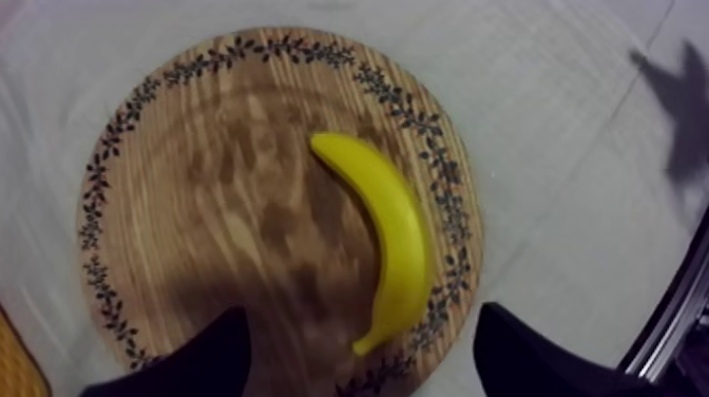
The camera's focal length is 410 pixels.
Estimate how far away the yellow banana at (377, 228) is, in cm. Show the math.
True span ≈ 14.1 cm
Opposite edges: (359, 139), (399, 332)
Span in the image = √((399 − 359)² + (332 − 139)²) = 197 px
Depth = focal length × true span / span in the image = 410 × 14.1 / 197 = 29.3 cm
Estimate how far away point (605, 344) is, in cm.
27.7
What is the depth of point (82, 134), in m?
0.320
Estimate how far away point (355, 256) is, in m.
0.295
